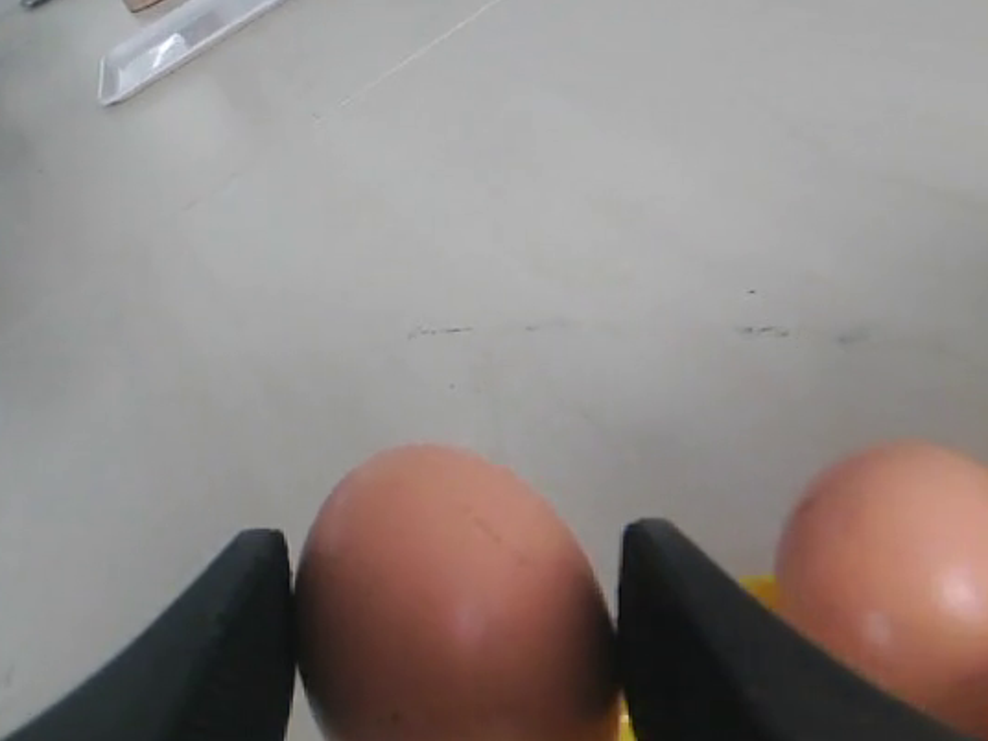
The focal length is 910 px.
tool tip to the smooth brown egg at (445, 673): 0.8 inches
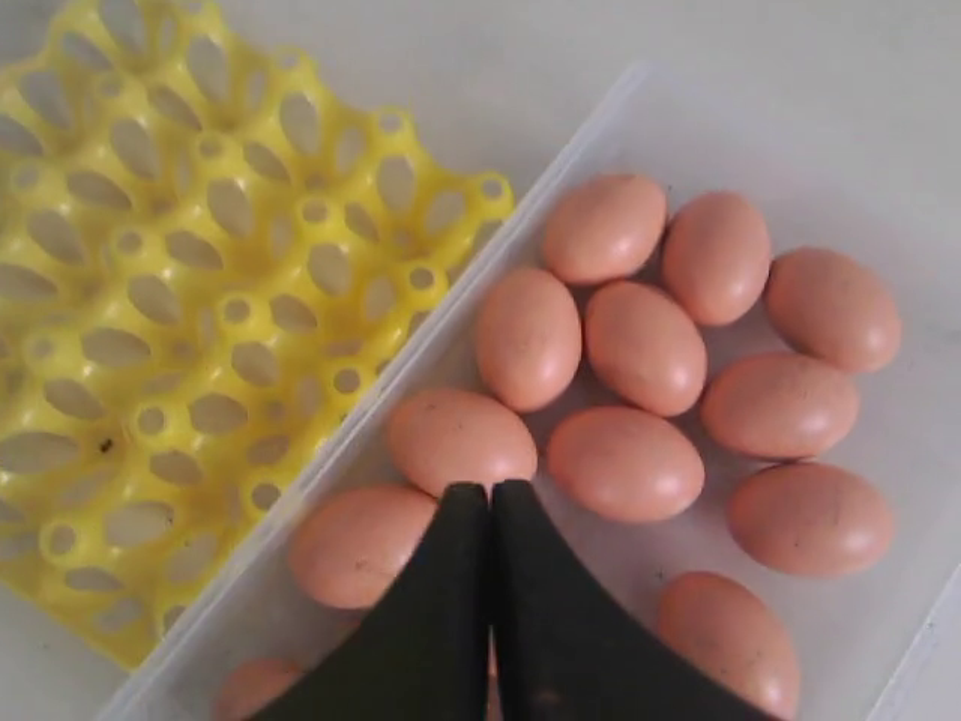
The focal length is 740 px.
tool tip to the eggs: 6.6 inches
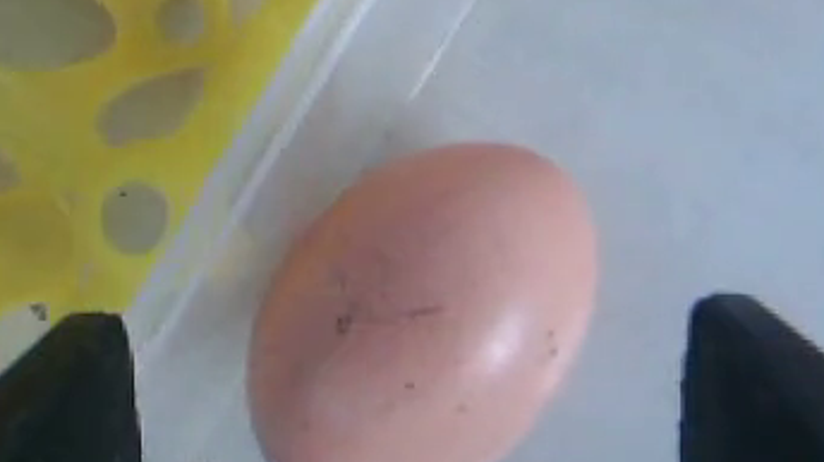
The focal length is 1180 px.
tool tip to the egg: 1.4 inches
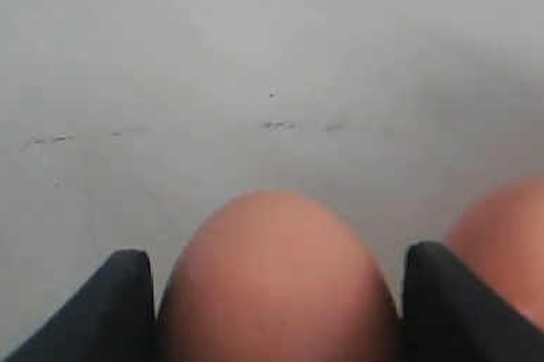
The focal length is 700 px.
tool tip to the brown egg at (279, 339): 0.7 inches
